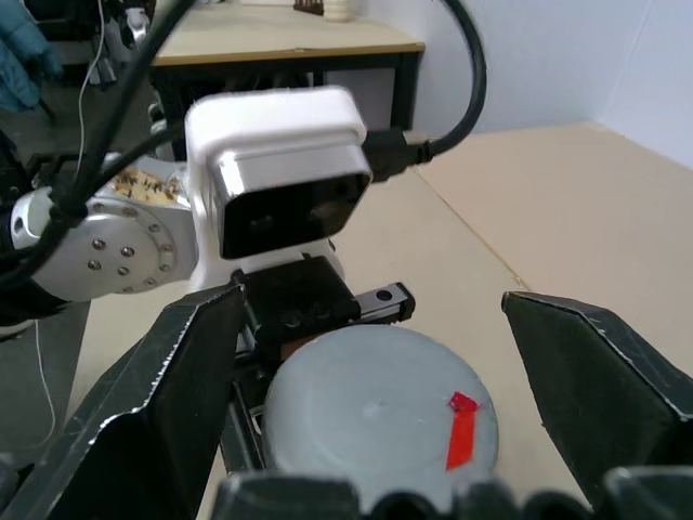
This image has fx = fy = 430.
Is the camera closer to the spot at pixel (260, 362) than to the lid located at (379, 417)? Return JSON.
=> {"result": false}
